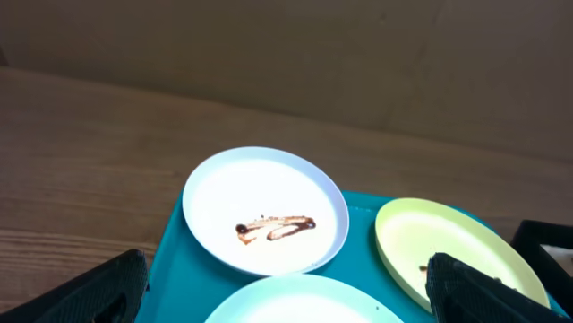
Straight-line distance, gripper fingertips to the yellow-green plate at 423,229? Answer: Roughly 34.5 centimetres.
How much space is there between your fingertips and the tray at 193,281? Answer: It measures 19.6 centimetres.
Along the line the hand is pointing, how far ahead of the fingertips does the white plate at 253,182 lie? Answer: Close to 24.8 centimetres.
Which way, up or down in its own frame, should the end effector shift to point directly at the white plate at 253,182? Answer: In the gripper's frame, the vertical direction toward the white plate at 253,182 is down.
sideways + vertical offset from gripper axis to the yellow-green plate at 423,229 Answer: The gripper should go 17.9 centimetres to the right and 17.7 centimetres down.
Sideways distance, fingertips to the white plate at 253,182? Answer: Approximately 4.3 centimetres to the left.
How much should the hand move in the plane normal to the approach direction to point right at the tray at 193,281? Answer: In the tool frame, pointing the fingers straight at the tray at 193,281 calls for a shift of 8.3 centimetres to the left and 13.6 centimetres down.
